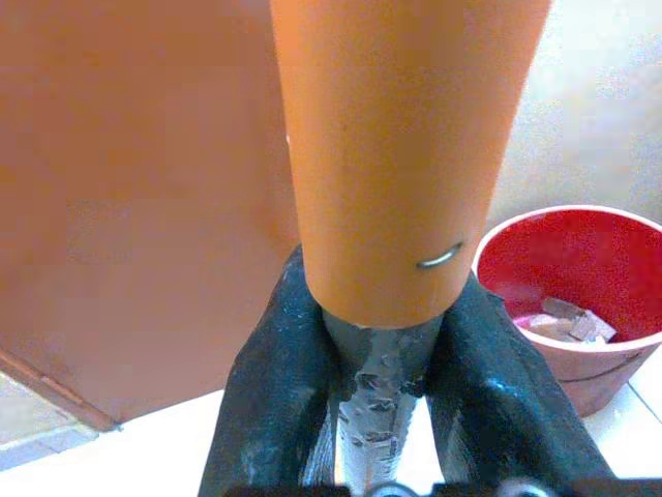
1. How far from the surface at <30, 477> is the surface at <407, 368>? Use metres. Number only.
1.072
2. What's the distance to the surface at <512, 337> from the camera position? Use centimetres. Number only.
6.6
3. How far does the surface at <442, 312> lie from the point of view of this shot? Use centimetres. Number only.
6.6
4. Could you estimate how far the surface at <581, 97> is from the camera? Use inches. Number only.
24.1
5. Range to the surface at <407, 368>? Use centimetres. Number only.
7.1
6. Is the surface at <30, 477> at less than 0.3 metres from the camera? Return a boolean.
False
